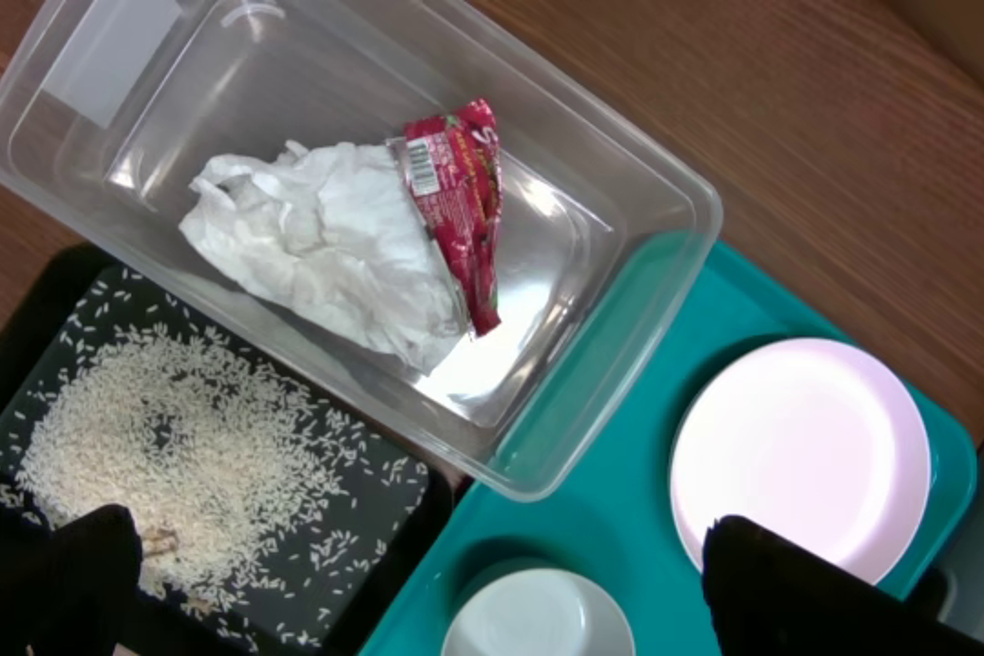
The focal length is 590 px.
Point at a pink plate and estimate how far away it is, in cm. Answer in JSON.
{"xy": [800, 449], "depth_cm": 41.0}
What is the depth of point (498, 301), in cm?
38.7
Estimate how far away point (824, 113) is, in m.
0.407
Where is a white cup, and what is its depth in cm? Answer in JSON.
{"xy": [542, 613], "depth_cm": 39.6}
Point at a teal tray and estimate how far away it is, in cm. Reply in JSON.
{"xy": [598, 529], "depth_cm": 40.2}
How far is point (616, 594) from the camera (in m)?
0.405
